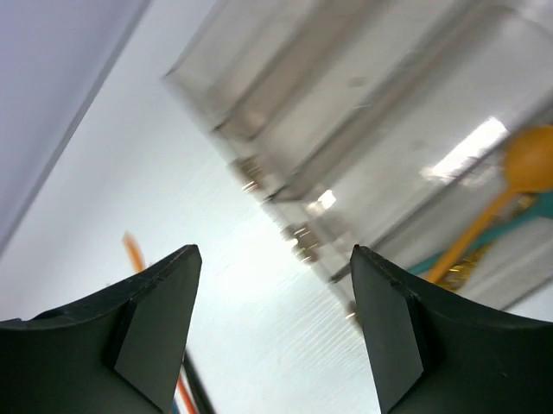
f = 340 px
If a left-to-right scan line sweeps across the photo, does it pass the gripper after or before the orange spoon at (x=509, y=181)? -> Before
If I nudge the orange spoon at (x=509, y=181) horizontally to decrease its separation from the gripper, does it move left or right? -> Left
